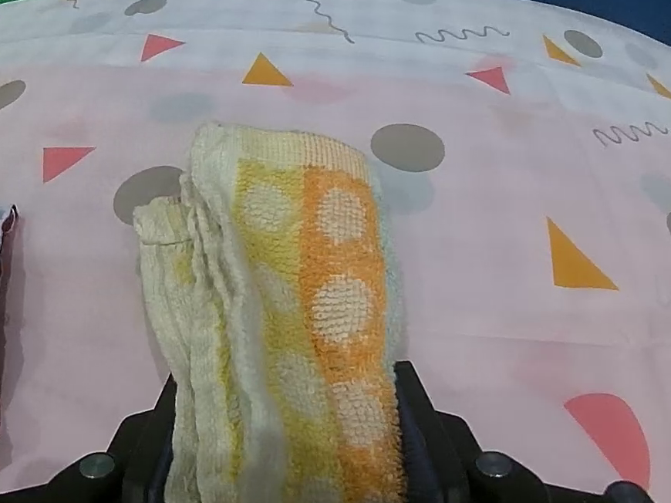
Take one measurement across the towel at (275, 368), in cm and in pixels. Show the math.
Real size ≈ 4.9 cm
Edges: (174, 378), (394, 358)
Apparent size = √((394 - 174)² + (378 - 358)²) = 221 px
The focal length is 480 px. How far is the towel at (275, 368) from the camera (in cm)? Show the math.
Depth = focal length × real size / apparent size = 480 × 4.9 / 221 = 10.6 cm
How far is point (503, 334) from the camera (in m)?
0.130
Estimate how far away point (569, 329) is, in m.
0.130
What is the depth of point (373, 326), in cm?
10.5
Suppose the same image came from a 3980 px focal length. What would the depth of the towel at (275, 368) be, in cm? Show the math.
Depth = focal length × real size / apparent size = 3980 × 4.9 / 221 = 88.2 cm
